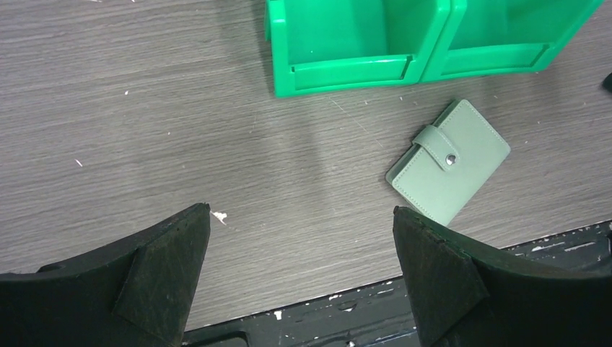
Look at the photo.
Point x=359, y=240 is it farther from camera than point x=180, y=254? Answer yes or no.
Answer:
yes
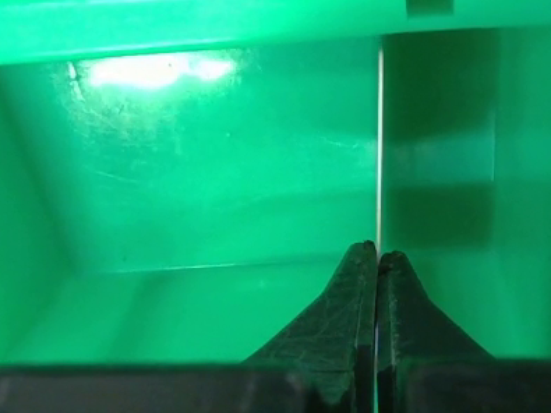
Point x=151, y=189 is it farther from camera than point x=522, y=6? Answer yes or no.
Answer:
yes
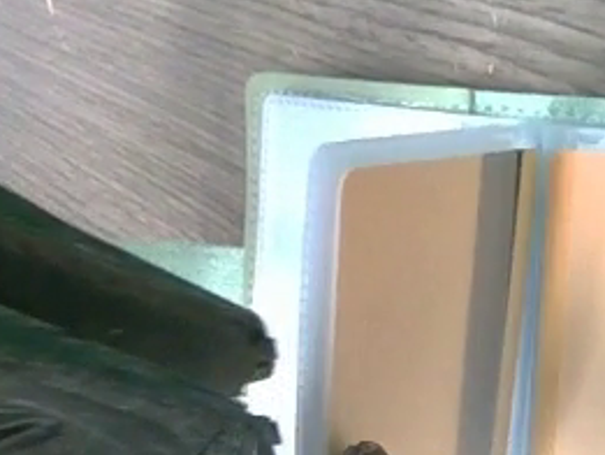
Point x=17, y=333 is it farther from camera than point x=161, y=140? Answer yes or no.
Answer:
no
